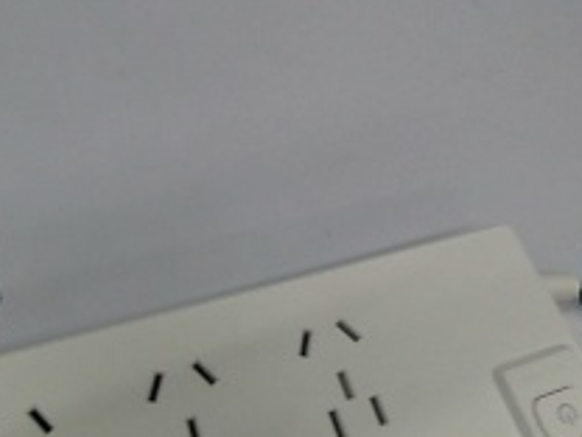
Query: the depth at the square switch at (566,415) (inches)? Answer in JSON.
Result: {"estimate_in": 7.1}
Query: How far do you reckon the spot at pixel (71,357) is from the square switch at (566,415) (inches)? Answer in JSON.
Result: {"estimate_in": 5.5}
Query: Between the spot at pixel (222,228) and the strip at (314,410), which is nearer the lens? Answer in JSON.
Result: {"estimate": "strip at (314,410)"}
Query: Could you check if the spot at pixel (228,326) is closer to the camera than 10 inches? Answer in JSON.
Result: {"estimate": true}
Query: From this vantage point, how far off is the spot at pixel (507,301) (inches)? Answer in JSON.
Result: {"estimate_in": 7.8}
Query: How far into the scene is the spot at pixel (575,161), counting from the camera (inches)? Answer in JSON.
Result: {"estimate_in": 10.3}
